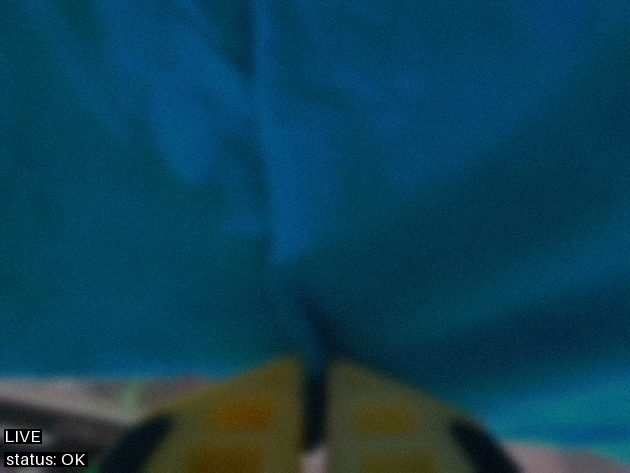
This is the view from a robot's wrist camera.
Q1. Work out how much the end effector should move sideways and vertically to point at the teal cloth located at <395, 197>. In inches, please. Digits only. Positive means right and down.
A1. [+0.6, -1.8]

